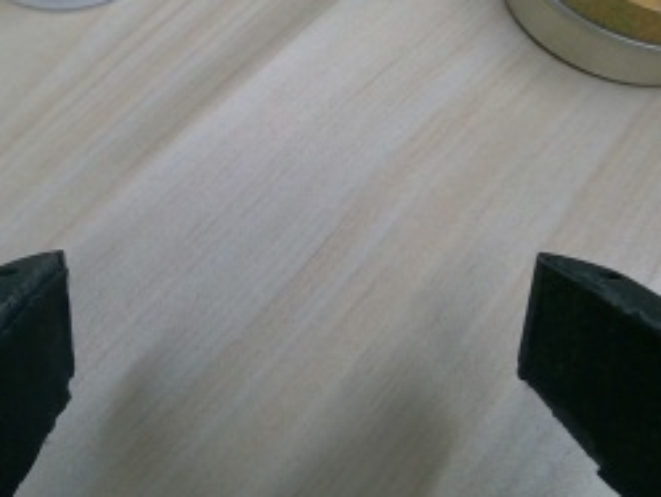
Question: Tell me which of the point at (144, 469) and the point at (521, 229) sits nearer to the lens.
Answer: the point at (144, 469)

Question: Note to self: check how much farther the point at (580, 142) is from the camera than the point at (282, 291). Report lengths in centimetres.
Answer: about 2.7 cm

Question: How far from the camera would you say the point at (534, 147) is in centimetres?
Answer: about 15.4 cm

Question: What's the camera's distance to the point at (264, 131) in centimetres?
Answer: about 14.5 cm

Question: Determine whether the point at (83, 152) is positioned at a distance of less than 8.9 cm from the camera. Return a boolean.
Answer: false

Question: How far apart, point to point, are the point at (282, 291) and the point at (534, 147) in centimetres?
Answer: about 7.5 cm

